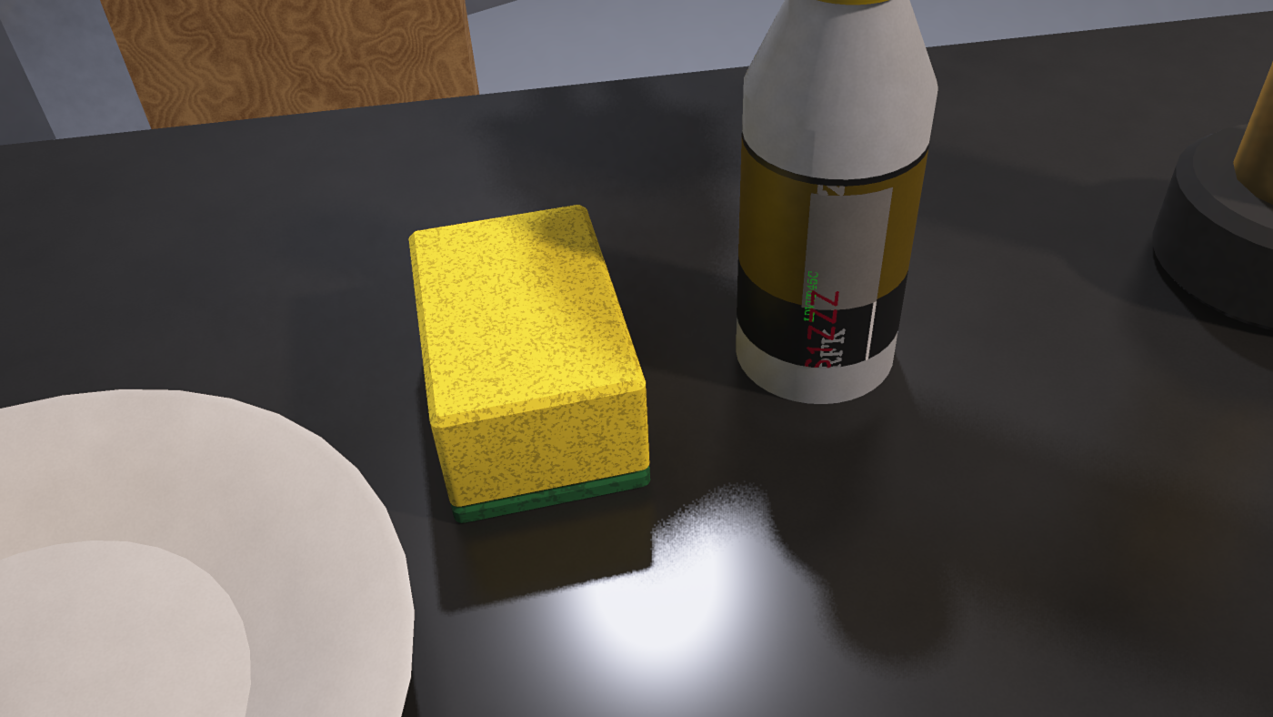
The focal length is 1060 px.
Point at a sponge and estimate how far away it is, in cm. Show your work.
Location: (527, 364)
Opposite edges: (424, 380), (630, 338)
Size in the image = √((630 - 424)² + (380 - 338)²) = 210 px
True size ≈ 5.5 cm
Depth = focal length · true size / size in the image = 1060 · 5.5 / 210 = 27.8 cm
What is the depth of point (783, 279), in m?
0.29
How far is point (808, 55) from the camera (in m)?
0.25
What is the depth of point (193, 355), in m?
0.35
